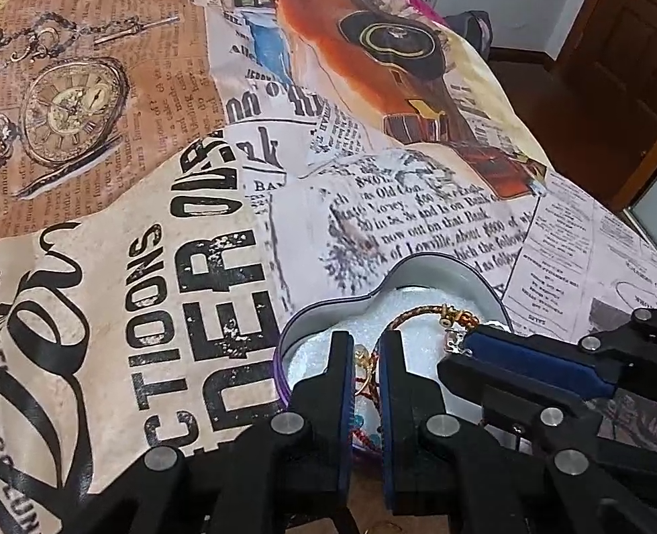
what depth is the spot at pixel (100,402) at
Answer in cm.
15.1

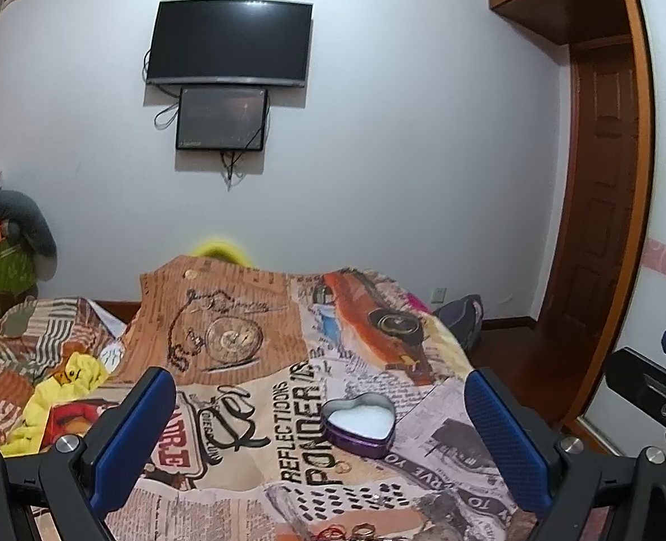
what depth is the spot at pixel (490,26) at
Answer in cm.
151.8

